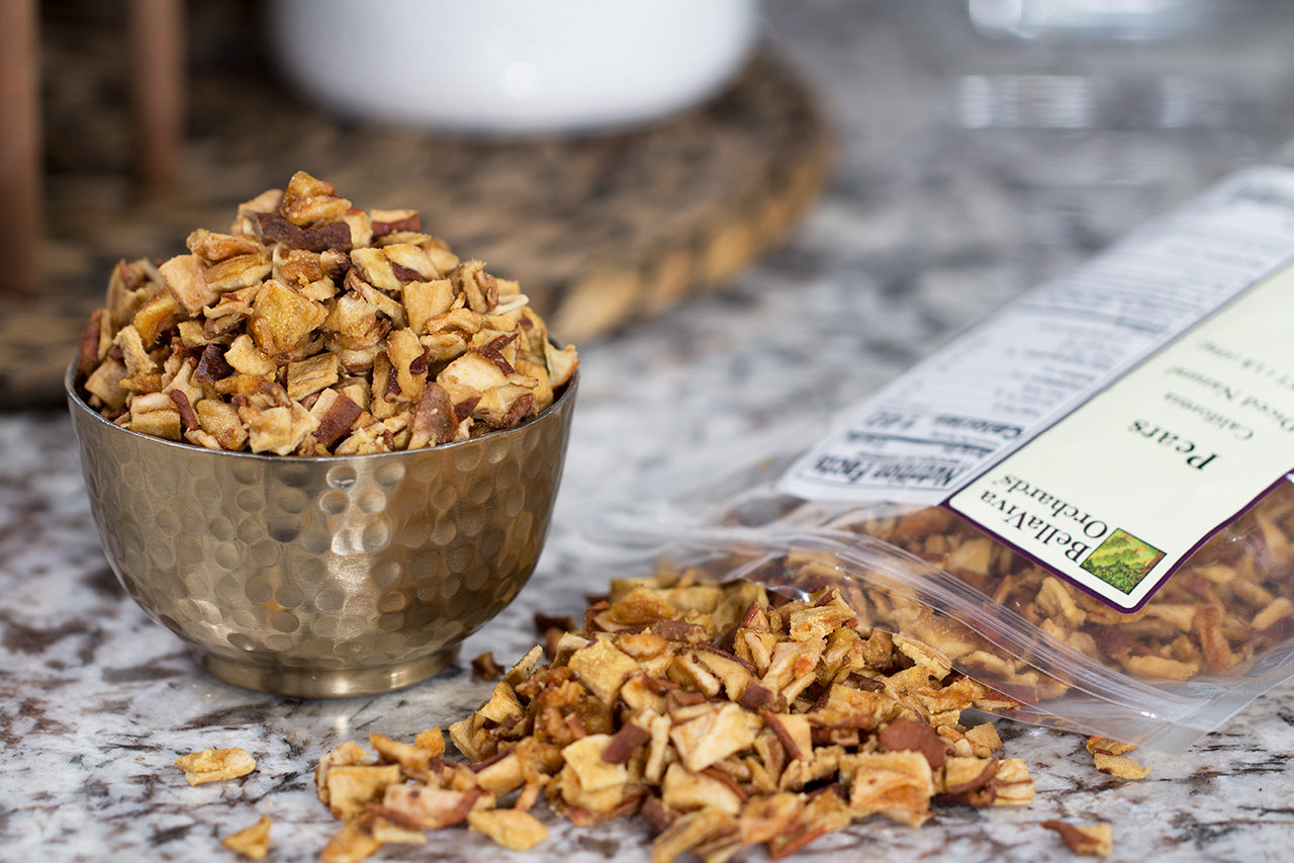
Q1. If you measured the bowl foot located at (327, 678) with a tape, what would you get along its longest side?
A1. Roughly 5.8 cm at its longest.

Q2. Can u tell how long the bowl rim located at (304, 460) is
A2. 10.9 cm.

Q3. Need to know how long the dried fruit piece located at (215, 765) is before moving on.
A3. Looks like 1.7 cm.

